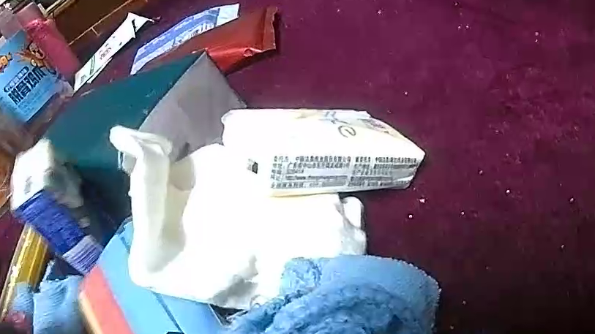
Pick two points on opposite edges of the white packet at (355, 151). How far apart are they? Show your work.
Real size ≈ 7.3 cm
Endpoints: (228, 153), (424, 150)
Size in pixels = √((424 − 228)² + (153 − 150)²) = 196 px
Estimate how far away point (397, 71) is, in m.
0.228
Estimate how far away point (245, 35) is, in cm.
31.5
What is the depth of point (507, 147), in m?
0.166
